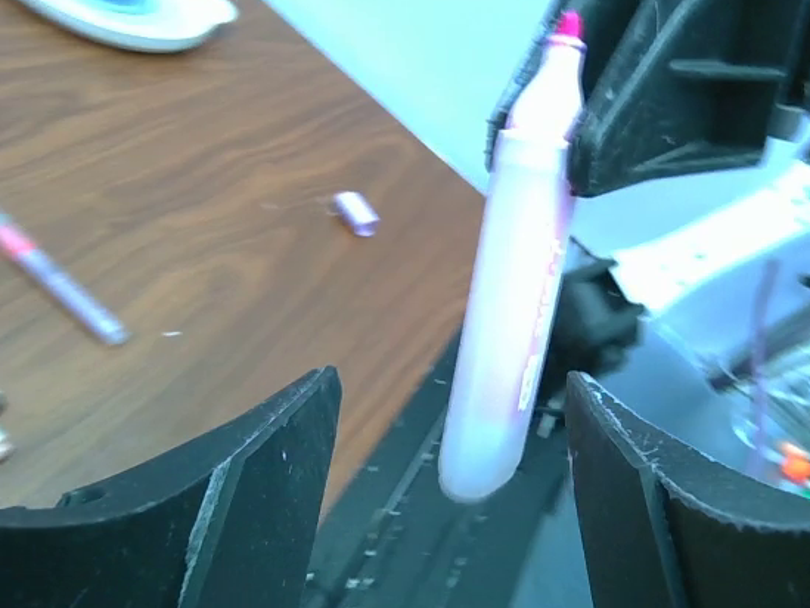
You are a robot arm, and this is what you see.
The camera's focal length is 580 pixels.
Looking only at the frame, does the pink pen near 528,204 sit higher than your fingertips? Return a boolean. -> true
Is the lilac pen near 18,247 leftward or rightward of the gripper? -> left
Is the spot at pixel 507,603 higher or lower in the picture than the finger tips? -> lower
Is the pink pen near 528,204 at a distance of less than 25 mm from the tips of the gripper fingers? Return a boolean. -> false
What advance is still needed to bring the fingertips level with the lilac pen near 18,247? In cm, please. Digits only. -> 18.1
